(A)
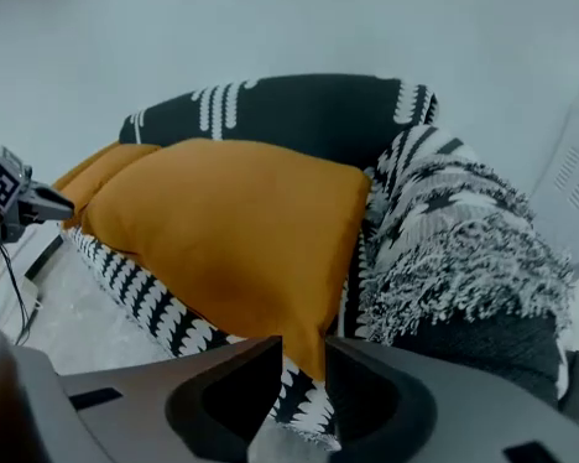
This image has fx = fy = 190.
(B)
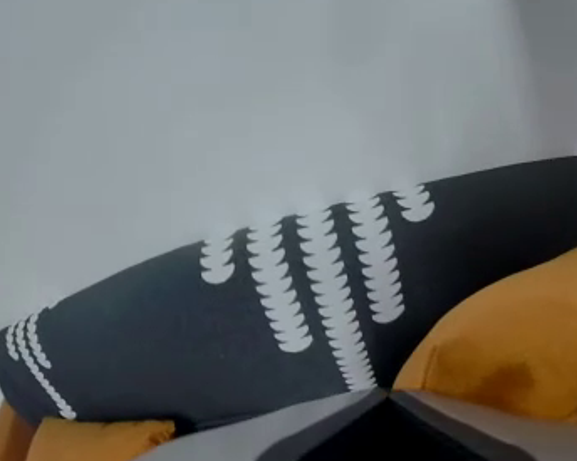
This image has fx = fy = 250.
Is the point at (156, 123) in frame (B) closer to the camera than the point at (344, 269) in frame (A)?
No
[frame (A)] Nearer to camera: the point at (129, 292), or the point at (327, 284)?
The point at (327, 284)
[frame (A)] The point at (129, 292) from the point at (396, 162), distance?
Around 58.6 cm
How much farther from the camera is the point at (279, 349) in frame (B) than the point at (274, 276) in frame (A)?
14.7 cm
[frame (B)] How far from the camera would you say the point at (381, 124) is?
Around 28.7 cm
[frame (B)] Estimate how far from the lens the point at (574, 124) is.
Around 24.3 cm
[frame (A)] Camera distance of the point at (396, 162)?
Around 32.2 cm
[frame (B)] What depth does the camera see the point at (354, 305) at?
Around 30.6 cm
